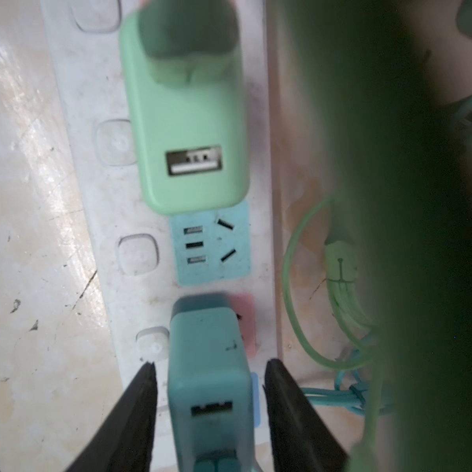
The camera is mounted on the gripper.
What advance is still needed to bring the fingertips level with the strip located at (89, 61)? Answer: 1.8 in
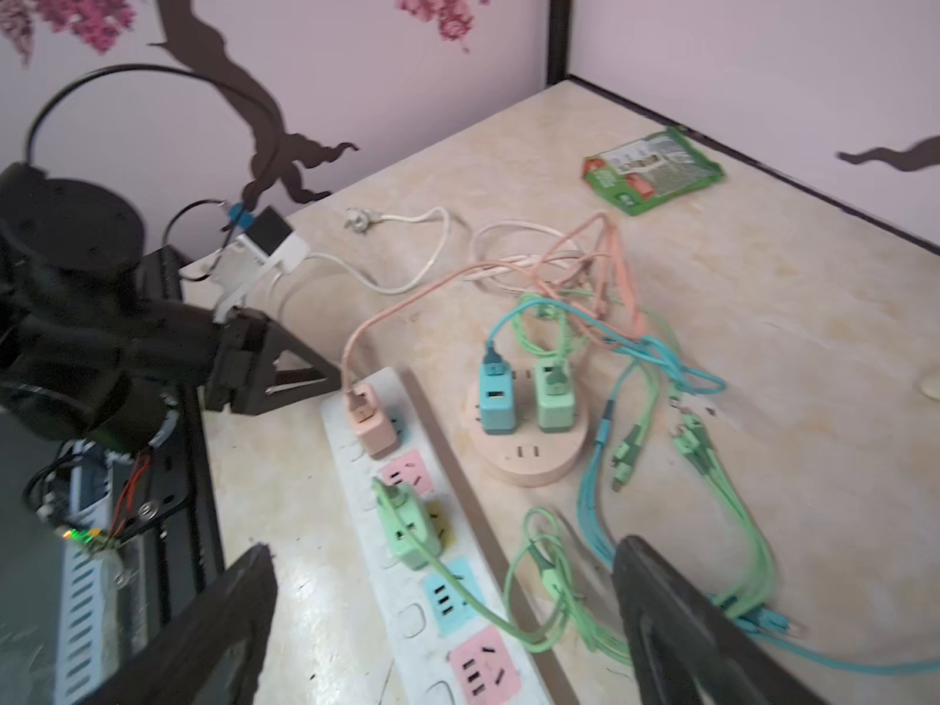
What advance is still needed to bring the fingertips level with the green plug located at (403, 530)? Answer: 4.2 in
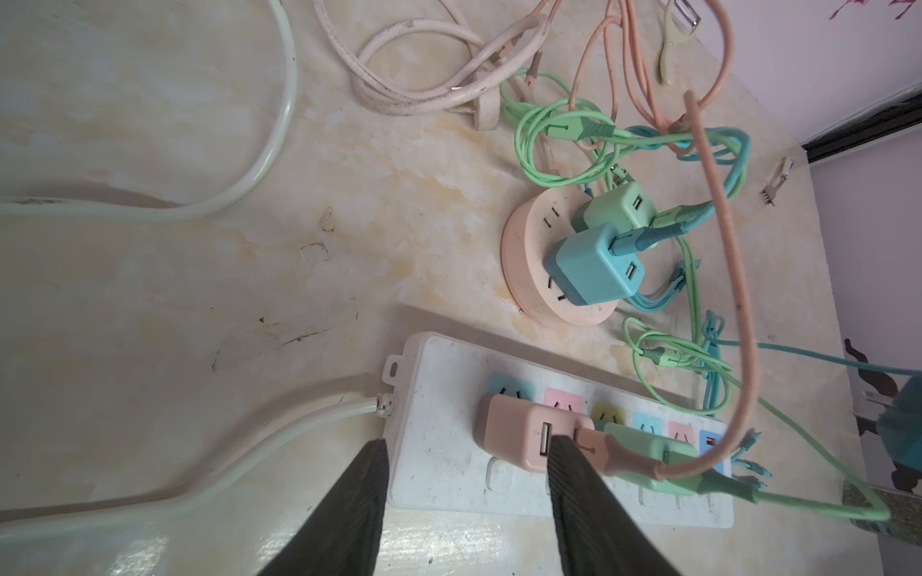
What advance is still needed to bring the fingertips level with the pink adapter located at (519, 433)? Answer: 1.3 in
